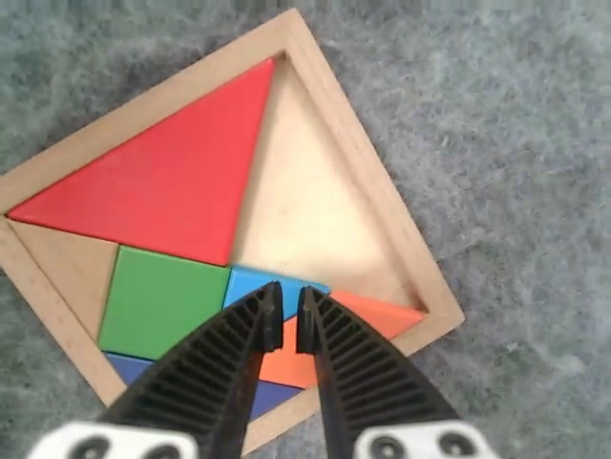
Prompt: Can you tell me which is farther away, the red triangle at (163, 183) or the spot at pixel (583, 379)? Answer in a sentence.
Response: Measured from the camera, the farther of the red triangle at (163, 183) and the spot at pixel (583, 379) is the spot at pixel (583, 379).

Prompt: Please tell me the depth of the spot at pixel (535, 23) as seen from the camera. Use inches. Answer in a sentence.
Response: The spot at pixel (535, 23) lies at roughly 6.1 in from the camera.

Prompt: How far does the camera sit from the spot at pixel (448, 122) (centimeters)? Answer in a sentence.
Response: Looking through the camera, the spot at pixel (448, 122) is about 15.6 cm away.

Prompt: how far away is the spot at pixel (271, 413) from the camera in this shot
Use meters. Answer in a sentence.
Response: Measured from the camera, the spot at pixel (271, 413) is 0.152 m away.

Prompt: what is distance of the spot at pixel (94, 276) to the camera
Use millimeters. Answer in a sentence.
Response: The estimated depth of the spot at pixel (94, 276) from the camera is 140 mm.

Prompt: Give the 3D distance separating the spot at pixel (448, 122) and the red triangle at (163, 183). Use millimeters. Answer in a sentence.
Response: The spot at pixel (448, 122) and the red triangle at (163, 183) are 101 mm apart.

